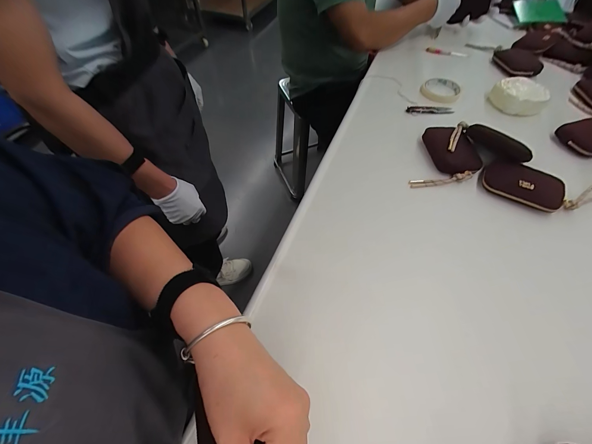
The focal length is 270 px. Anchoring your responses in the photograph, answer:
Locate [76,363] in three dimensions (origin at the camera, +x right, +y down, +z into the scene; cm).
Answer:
(-14.0, 9.0, 17.0)

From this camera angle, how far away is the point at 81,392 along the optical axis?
167 millimetres

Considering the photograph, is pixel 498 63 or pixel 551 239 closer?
pixel 551 239

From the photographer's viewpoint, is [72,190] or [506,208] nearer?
[72,190]

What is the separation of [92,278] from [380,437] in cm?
34.4

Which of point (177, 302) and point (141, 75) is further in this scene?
point (141, 75)

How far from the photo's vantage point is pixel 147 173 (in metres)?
0.49

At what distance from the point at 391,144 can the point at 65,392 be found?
0.55 m

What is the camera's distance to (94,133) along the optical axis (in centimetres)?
39.8

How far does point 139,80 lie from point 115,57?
48 millimetres

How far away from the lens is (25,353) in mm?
151

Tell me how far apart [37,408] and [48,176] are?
0.18m

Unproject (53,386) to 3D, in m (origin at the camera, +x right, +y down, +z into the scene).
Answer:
(-0.141, 0.095, 0.155)

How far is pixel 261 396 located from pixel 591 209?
0.60 meters

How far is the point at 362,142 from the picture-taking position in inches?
20.44

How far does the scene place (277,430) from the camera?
0.17m

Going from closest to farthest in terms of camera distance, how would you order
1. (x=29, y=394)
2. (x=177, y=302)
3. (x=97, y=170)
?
1. (x=29, y=394)
2. (x=177, y=302)
3. (x=97, y=170)

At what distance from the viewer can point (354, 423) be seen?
31.6 cm

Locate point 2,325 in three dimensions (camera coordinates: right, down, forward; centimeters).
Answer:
(-16.4, 5.8, 14.9)

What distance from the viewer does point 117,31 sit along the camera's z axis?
39.4cm

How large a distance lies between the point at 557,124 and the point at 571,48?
0.36 metres

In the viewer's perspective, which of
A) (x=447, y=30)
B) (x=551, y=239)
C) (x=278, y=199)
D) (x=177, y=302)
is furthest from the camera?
(x=278, y=199)

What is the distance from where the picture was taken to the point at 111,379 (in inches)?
7.38
